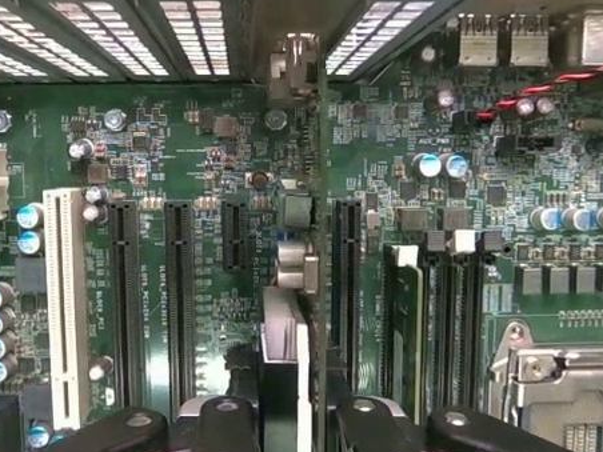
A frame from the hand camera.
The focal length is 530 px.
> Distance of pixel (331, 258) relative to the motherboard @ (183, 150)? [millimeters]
Roughly 67 millimeters.
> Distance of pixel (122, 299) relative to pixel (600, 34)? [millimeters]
Roughly 186 millimeters.
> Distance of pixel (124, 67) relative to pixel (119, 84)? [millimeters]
Roughly 30 millimeters.
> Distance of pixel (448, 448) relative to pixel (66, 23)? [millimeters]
Roughly 115 millimeters.
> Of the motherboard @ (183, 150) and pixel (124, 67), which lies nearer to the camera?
Pixel (124, 67).
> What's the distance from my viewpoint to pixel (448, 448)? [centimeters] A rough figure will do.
Roughly 10 centimeters.
